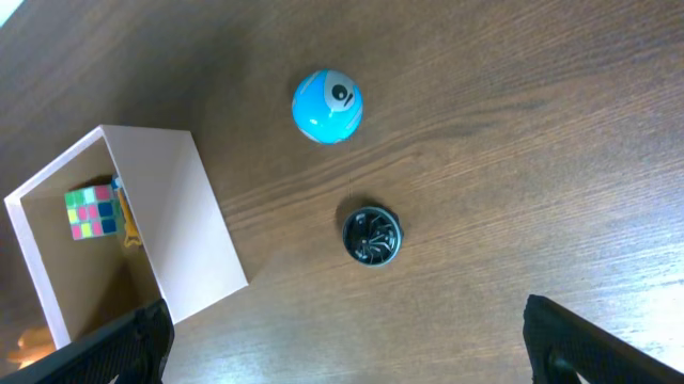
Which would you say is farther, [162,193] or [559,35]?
[162,193]

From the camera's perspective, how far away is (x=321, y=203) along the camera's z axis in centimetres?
34.3

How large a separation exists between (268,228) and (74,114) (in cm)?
35.0

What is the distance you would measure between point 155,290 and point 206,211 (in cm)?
15.9

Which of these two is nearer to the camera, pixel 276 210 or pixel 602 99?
pixel 602 99

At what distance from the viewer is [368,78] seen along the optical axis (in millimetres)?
313

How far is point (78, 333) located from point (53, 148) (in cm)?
28.6

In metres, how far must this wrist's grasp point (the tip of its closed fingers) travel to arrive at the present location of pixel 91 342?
0.056

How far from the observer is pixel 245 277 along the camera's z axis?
388mm

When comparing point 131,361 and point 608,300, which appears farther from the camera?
point 608,300

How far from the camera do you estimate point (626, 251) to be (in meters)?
0.249

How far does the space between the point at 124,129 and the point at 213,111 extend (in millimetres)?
94

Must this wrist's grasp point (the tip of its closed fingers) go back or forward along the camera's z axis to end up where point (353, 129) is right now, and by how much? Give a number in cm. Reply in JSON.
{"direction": "forward", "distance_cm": 19.6}

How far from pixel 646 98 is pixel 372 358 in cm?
30.7

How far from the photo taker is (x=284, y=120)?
35.0cm

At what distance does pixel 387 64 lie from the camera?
11.98 inches

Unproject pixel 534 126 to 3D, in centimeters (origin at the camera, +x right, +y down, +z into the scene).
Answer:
(15.1, -5.0, 26.5)

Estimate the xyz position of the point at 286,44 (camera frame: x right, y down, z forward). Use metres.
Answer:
(-0.051, -0.145, 0.341)

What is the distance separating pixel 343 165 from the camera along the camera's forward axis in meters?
0.330

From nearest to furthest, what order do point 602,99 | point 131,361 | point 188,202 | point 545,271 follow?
point 131,361 < point 602,99 < point 545,271 < point 188,202

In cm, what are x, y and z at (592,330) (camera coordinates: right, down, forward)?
(5.2, 2.9, 7.1)

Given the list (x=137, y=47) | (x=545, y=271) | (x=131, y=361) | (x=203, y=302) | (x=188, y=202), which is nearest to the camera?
(x=131, y=361)

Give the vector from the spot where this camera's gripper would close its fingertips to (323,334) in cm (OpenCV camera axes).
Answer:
(-1.6, 11.3, 26.1)

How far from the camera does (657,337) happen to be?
247 millimetres

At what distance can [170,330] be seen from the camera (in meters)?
0.097

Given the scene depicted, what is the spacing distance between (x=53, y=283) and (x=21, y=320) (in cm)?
32.9

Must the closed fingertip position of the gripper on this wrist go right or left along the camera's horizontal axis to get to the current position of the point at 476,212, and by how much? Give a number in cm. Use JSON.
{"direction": "right", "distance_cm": 11.4}
